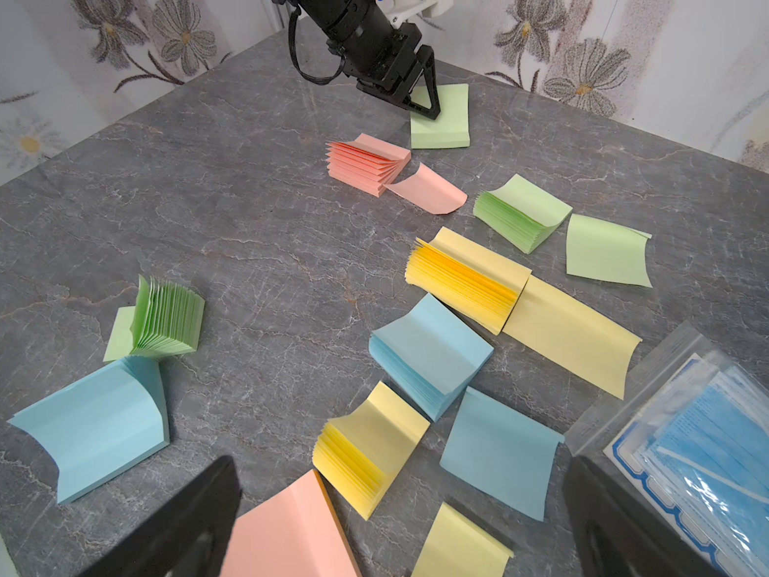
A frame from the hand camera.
Input: 20cm: is the green page at pixel 606,251 wider than that? Reply YES or NO.
Output: NO
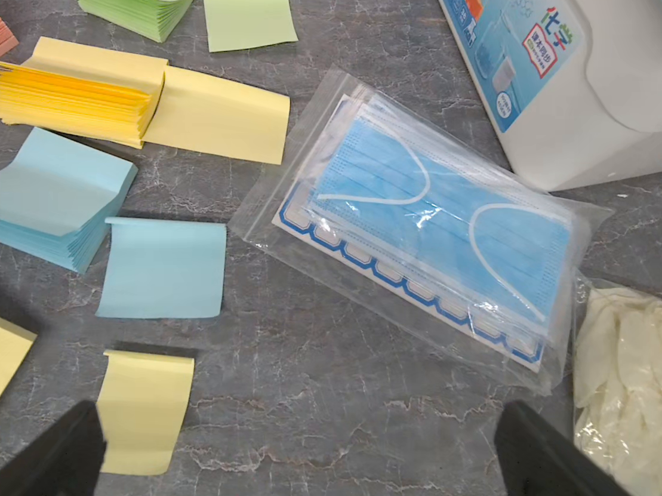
Input: 6.2cm: is the blue page at pixel 160,270 wider than that? Reply YES or NO.
Output: YES
